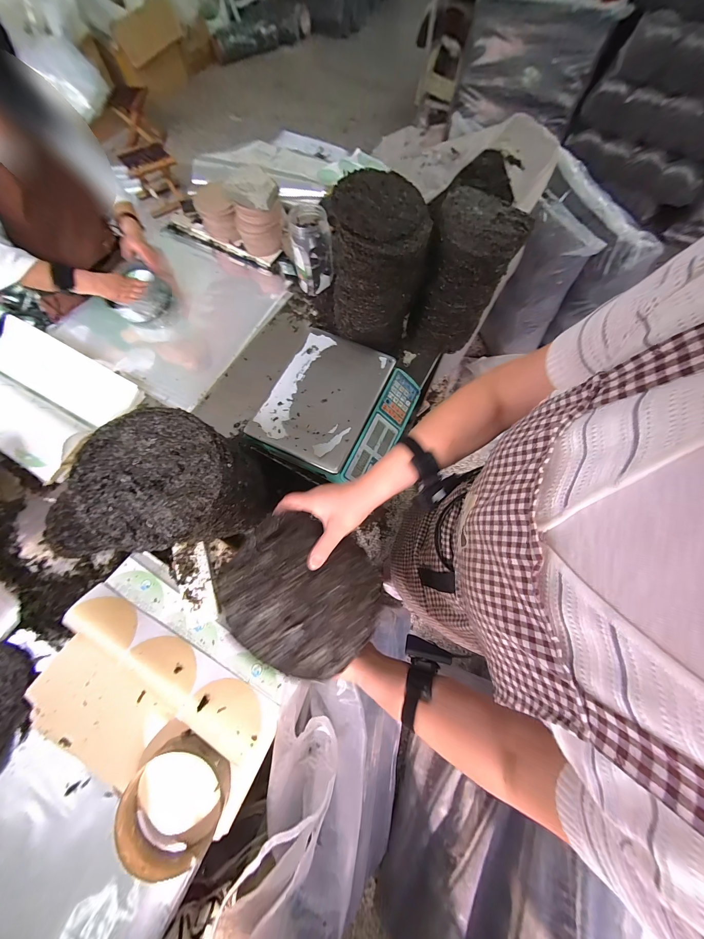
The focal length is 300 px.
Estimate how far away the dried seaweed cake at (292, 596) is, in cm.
38.0
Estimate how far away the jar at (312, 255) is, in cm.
95.3
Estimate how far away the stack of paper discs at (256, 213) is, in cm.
99.6
